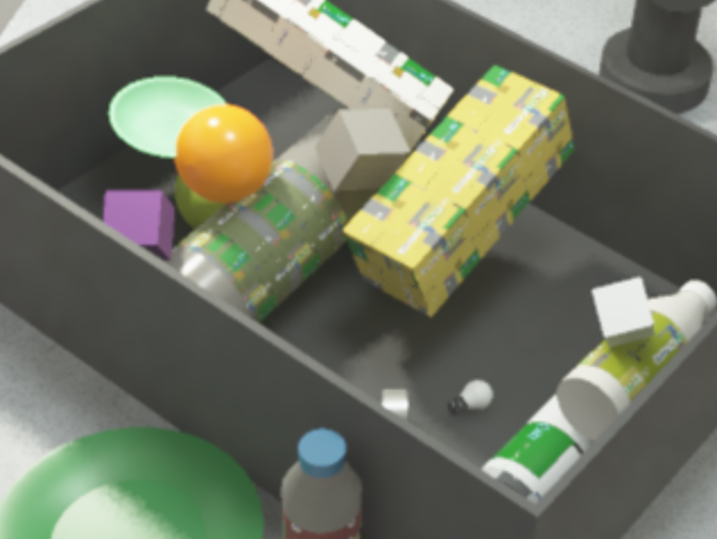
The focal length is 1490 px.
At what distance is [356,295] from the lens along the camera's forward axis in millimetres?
1270

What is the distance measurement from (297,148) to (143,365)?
0.733ft

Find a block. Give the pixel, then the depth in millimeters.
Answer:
(623, 311), 1045 millimeters

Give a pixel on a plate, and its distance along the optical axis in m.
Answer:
(125, 537), 1.090 m

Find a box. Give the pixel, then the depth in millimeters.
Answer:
(326,44), 1205 millimeters

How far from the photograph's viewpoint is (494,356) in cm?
122.2

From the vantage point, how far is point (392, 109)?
1215 millimetres

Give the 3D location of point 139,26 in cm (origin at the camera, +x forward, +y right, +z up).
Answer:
(133.2, -19.1, 21.3)

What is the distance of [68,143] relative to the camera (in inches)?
52.64

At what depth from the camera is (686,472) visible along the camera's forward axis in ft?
3.748

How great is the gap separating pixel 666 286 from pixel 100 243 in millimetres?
494

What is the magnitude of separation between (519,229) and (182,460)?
385mm

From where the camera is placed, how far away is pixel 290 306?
125.9 centimetres

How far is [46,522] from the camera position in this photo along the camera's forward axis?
1096mm

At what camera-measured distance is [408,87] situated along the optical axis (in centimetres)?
121.3

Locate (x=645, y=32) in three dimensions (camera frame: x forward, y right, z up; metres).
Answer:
(1.429, 0.279, 0.230)
